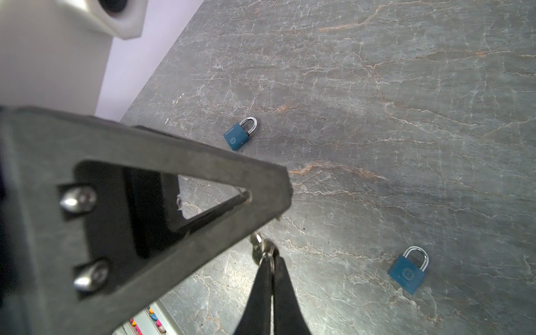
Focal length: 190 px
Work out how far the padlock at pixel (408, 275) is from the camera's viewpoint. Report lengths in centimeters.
About 19.0 centimeters.
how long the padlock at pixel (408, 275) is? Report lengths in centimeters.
I make the padlock at pixel (408, 275) about 4.2 centimeters.
